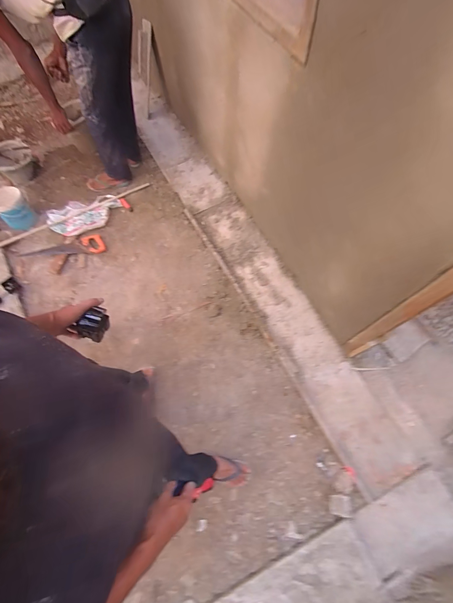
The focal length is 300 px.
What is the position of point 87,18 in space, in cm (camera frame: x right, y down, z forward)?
(-52.9, -108.1, 113.1)

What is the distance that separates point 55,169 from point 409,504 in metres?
2.68

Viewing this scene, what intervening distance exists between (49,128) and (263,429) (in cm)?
249.0

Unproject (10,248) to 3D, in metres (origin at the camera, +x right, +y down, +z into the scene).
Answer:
(-1.217, -0.300, 1.673)

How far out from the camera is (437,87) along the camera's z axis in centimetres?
61.5

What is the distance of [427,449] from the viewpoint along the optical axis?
1329mm

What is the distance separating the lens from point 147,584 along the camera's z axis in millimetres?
1132

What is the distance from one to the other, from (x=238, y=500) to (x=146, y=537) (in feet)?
3.09

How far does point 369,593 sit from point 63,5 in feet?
8.04

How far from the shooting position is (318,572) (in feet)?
3.70

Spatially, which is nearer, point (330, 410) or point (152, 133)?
point (330, 410)

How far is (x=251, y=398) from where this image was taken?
4.695 feet

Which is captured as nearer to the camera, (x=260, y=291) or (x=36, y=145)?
(x=260, y=291)

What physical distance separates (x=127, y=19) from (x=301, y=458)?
195.9cm

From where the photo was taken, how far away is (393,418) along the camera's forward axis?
4.563 feet

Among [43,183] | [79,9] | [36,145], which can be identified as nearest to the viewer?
[79,9]

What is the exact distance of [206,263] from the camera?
5.484ft

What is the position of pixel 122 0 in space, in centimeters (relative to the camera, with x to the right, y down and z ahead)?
(-39.7, -114.8, 113.0)

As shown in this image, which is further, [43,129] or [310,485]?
[43,129]

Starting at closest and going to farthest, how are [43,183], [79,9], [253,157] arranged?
[79,9]
[253,157]
[43,183]

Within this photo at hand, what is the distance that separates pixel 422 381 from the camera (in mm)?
1510

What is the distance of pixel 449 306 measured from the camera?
5.552 ft

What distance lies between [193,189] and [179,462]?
1618 millimetres
